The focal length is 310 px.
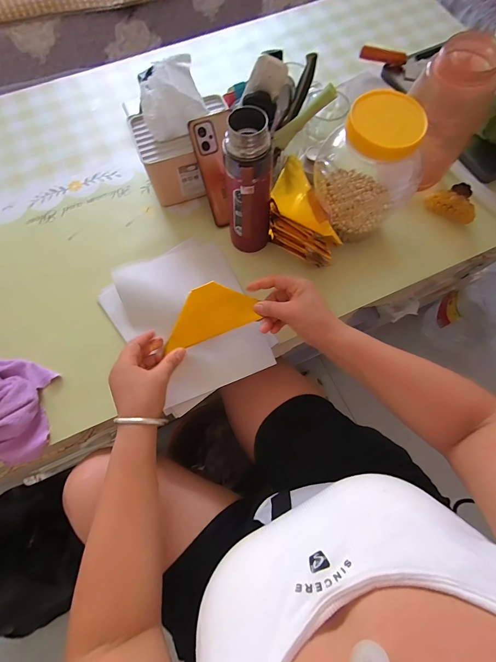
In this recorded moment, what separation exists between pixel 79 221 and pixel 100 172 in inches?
4.72

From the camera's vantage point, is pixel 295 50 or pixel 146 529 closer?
pixel 146 529

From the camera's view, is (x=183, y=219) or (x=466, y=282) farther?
(x=466, y=282)

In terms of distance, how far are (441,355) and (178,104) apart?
976 millimetres

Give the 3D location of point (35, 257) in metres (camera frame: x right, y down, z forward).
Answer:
(-0.378, -0.131, 0.551)

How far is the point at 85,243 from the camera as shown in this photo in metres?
0.566

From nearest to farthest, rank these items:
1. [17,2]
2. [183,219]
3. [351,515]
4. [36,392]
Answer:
[351,515] < [36,392] < [183,219] < [17,2]

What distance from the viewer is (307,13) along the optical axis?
750mm

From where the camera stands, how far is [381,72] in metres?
0.683

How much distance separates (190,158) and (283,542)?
53.2 cm

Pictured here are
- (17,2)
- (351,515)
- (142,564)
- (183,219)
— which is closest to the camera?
(351,515)

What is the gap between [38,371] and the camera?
0.470 m

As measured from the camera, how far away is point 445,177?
58.5cm

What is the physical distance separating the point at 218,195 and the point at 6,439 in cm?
48.7

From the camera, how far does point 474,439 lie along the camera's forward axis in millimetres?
331

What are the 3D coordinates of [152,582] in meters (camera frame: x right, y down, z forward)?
(-0.103, 0.270, 0.333)

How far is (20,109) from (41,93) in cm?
6.2

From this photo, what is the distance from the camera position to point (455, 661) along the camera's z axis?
0.170 meters

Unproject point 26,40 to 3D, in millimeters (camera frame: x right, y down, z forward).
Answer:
(-658, -859, 918)

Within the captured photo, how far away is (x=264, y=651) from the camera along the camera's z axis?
214 millimetres

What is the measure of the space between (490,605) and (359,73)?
0.897m

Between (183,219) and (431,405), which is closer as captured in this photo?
(431,405)

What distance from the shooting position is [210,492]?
1.633 ft
